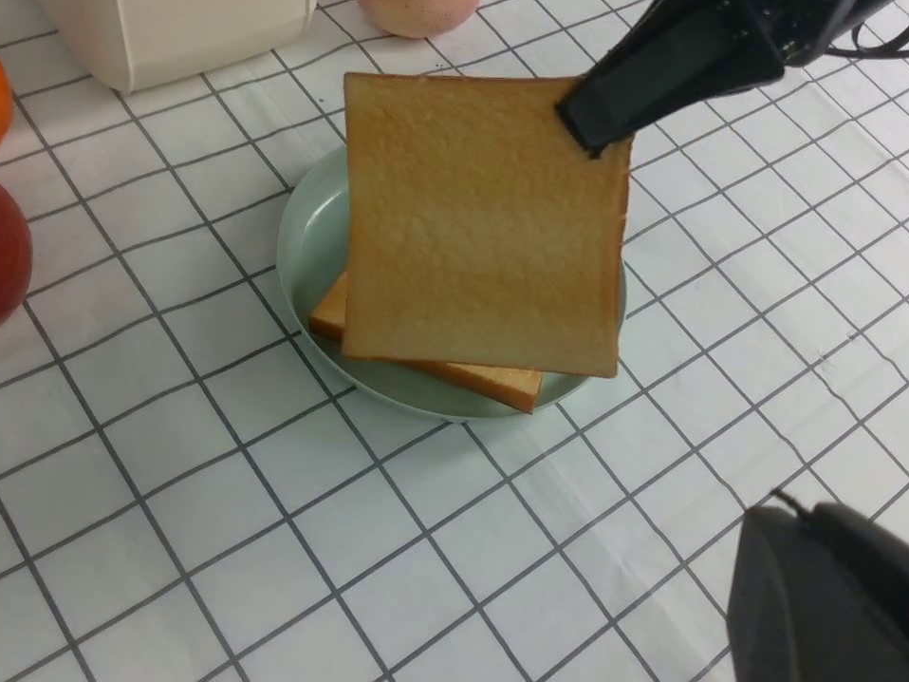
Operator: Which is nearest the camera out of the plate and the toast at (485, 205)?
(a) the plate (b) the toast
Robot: (b) the toast
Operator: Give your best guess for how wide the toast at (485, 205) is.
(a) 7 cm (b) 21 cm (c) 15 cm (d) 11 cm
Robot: (d) 11 cm
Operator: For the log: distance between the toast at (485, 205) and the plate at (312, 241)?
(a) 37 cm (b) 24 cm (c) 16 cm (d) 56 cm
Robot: (c) 16 cm
